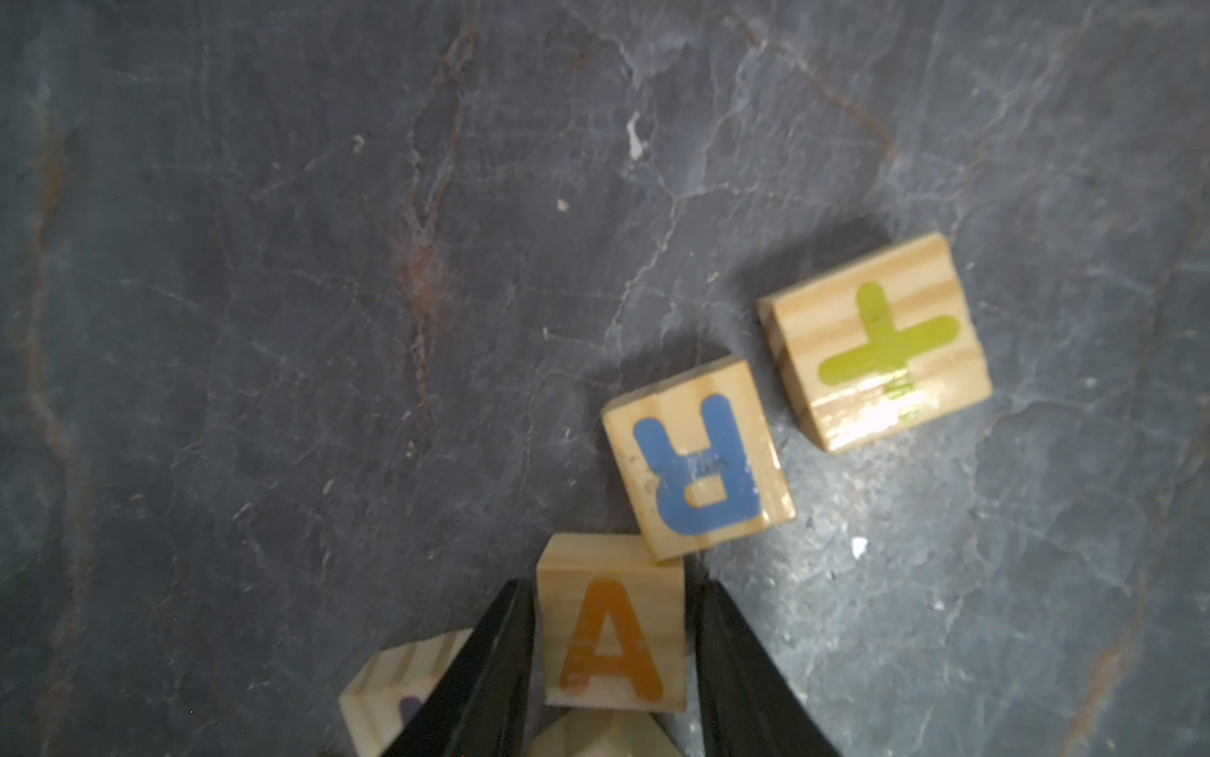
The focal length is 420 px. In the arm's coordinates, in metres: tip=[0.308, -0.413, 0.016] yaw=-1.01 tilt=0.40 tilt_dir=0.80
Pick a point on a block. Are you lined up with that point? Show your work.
Block: at (609, 629)
Going straight down, the gripper lands at: (610, 608)
Offset right in the picture ≈ 0.000 m
Offset up in the picture ≈ 0.002 m
Picture right, in the arm's axes = (cos(yaw), sin(yaw)) = (cos(-1.01), sin(-1.01)) = (0.532, -0.847)
Picture up, in the arm's axes = (-sin(yaw), cos(yaw)) = (0.847, 0.532)
Move = offset right × picture right + offset up × picture up = 0.000 × (0.532, -0.847) + 0.002 × (0.847, 0.532) = (0.002, 0.001) m
New position = tip + move = (0.308, -0.413) + (0.002, 0.001) = (0.310, -0.412) m
Length of the move = √(0.002² + 0.001²) = 0.002 m
Lined up (within 0.02 m)? 0.002 < 0.02, so yes
